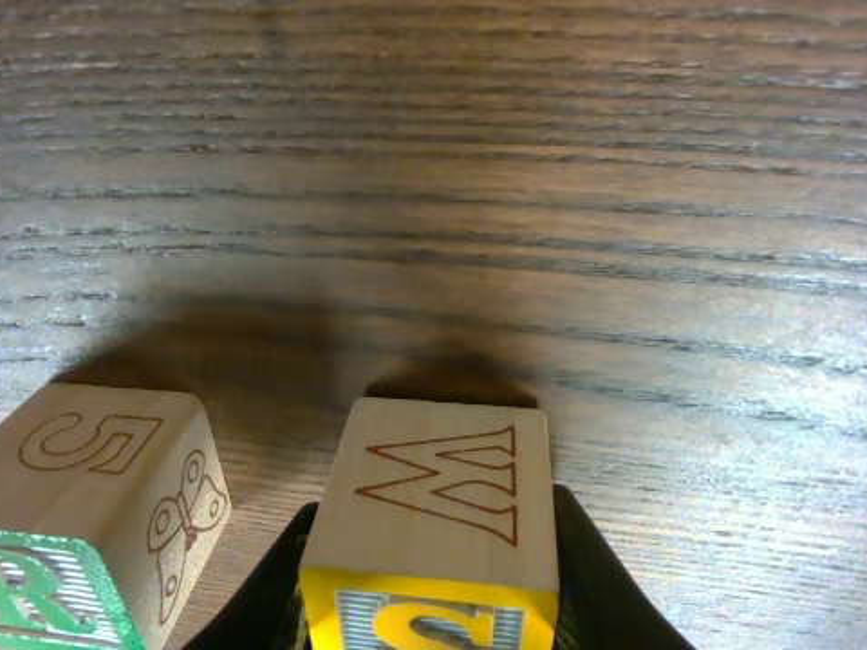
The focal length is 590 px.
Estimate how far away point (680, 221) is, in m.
0.073
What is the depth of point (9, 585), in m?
0.081
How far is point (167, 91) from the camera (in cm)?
7.3
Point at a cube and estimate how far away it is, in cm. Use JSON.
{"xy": [62, 531], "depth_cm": 7.4}
